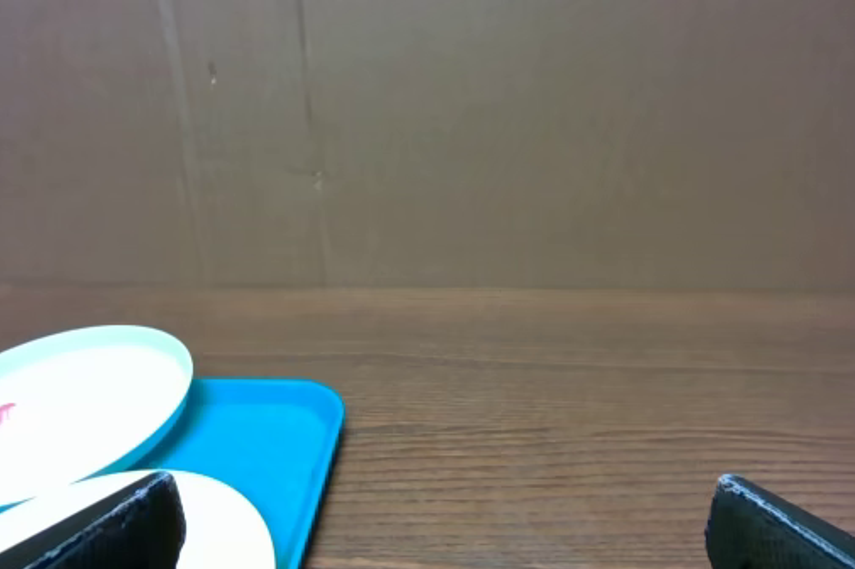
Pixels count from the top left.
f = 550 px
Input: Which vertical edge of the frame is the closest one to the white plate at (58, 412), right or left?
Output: left
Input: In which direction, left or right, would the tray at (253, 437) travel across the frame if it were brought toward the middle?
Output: right
